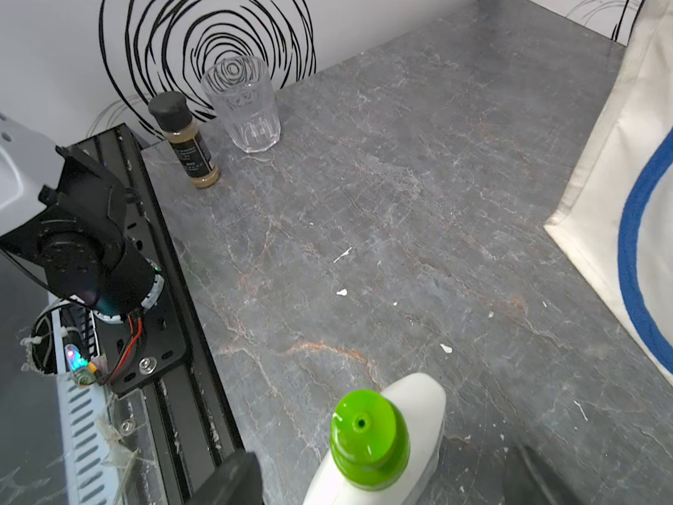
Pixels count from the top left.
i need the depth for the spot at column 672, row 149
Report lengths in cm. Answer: roughly 20.0 centimetres
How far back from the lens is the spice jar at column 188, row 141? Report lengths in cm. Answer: roughly 47.0 centimetres
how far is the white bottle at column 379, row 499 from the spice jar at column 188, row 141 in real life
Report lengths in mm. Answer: roughly 427 millimetres
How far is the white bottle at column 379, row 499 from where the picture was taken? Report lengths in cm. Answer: roughly 15.4 centimetres
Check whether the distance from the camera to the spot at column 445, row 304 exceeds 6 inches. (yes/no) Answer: yes
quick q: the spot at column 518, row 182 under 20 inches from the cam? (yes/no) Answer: yes
